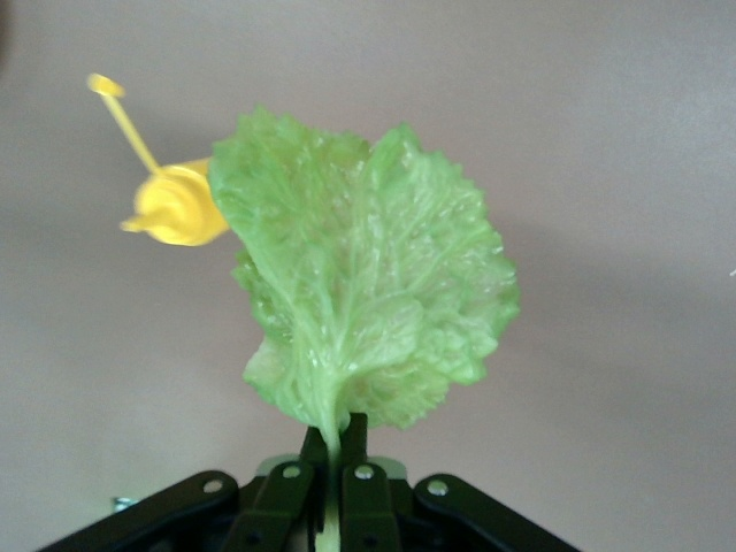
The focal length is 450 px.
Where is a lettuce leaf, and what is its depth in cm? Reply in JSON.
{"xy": [374, 269], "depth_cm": 12.8}
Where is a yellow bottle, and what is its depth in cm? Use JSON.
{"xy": [177, 213], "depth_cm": 24.4}
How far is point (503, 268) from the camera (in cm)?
14.0
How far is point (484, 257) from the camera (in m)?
0.139
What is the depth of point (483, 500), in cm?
10.4
